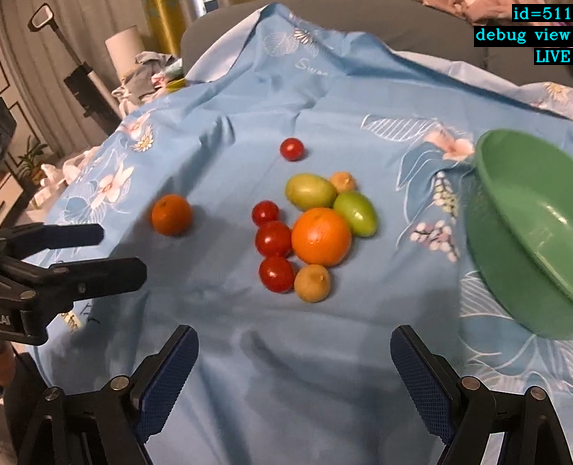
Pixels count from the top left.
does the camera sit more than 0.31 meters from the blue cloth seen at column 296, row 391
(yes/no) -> No.
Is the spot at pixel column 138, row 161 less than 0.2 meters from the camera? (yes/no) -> No.
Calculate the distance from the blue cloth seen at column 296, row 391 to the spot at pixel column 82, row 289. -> The segment joining the blue cloth seen at column 296, row 391 and the spot at pixel column 82, row 289 has a length of 0.132 meters.
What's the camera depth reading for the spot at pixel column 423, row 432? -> The spot at pixel column 423, row 432 appears at a camera distance of 0.104 meters.
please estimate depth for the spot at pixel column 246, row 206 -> The depth of the spot at pixel column 246, row 206 is 0.266 meters.
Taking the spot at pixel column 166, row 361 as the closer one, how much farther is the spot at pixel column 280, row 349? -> Behind the spot at pixel column 166, row 361, at a greater camera distance, sits the spot at pixel column 280, row 349, by 0.069 meters.
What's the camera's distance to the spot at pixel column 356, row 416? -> The camera sees the spot at pixel column 356, row 416 at a depth of 0.126 meters.
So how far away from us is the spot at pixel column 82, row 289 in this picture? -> The depth of the spot at pixel column 82, row 289 is 0.088 meters.
